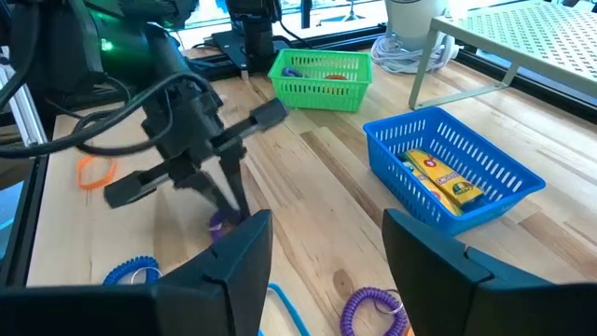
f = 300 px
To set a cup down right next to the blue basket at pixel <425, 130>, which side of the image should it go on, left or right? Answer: Right
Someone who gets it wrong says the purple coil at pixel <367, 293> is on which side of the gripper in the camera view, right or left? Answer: Left
